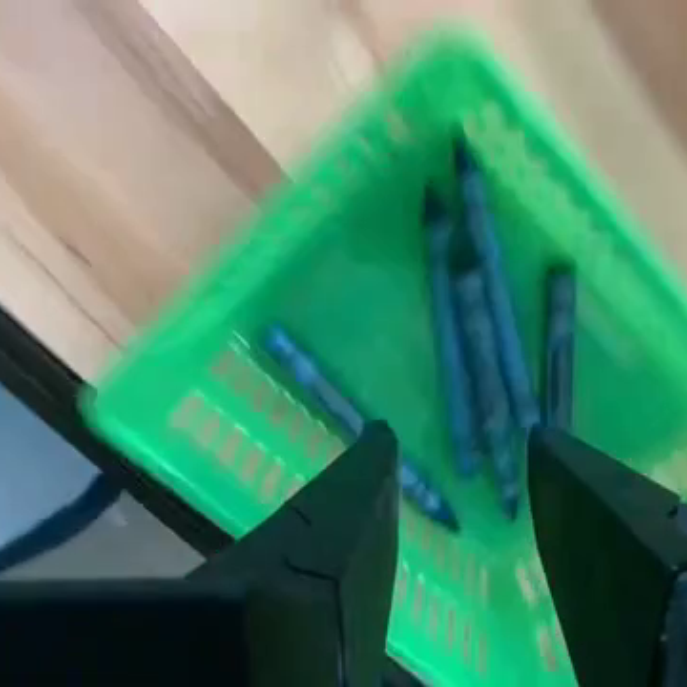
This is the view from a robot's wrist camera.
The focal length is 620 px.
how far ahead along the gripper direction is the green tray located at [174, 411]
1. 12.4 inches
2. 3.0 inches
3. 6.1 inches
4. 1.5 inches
4. 1.5 inches

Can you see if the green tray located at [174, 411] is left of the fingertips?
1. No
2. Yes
2. Yes

